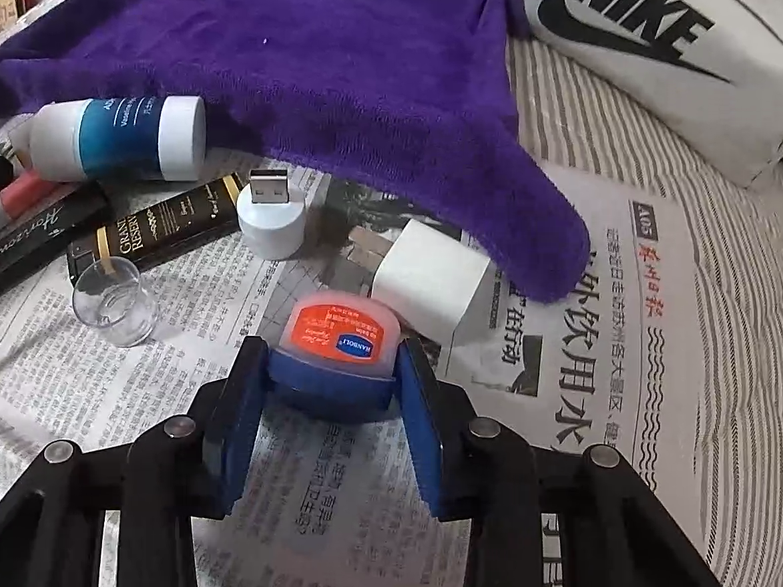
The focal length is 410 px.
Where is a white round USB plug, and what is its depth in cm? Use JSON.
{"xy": [271, 218], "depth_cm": 13.1}
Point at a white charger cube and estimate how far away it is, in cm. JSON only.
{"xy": [431, 285], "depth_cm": 11.3}
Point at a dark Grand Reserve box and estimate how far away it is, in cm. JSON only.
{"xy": [164, 225], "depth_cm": 14.4}
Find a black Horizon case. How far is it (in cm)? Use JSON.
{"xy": [37, 238], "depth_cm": 13.9}
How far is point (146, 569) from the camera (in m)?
0.04
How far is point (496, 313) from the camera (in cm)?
13.4
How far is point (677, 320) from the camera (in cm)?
12.3
